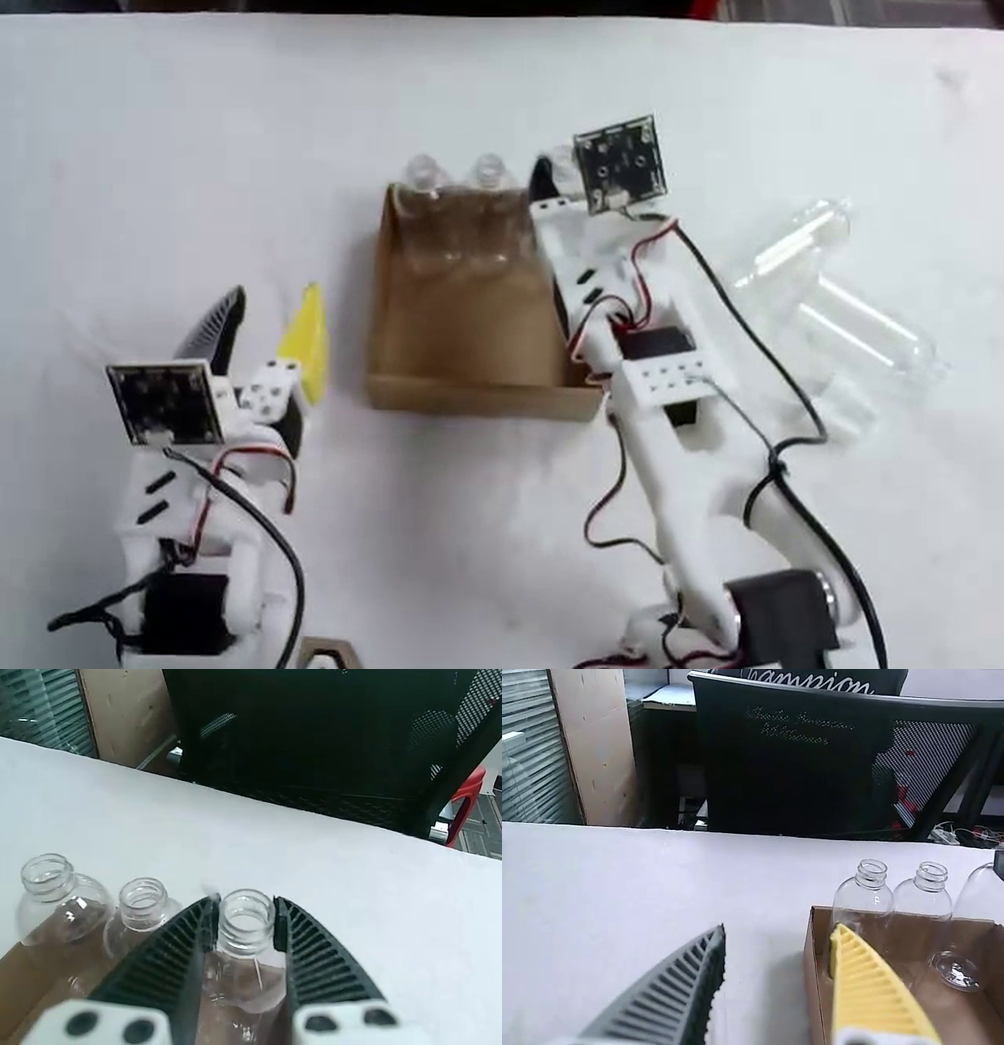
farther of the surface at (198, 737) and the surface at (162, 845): the surface at (198, 737)
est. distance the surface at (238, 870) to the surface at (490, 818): 1849mm
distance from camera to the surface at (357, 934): 281mm
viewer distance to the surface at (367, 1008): 79mm
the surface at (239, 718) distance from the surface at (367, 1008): 498mm
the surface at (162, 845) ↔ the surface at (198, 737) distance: 313mm
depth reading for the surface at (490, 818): 1746mm
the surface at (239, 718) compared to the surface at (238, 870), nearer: the surface at (238, 870)
